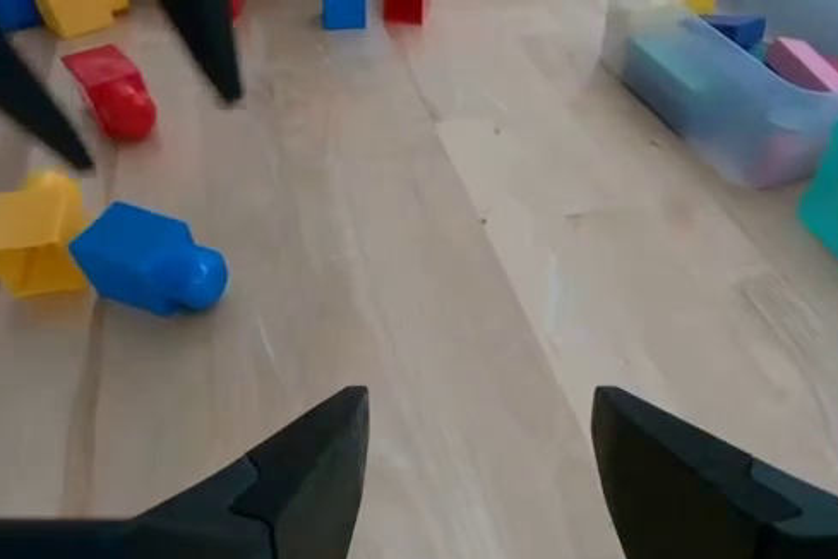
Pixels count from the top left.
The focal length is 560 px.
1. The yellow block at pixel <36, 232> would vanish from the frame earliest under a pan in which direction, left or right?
Right
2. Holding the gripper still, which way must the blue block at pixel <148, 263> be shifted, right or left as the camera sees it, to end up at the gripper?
Right
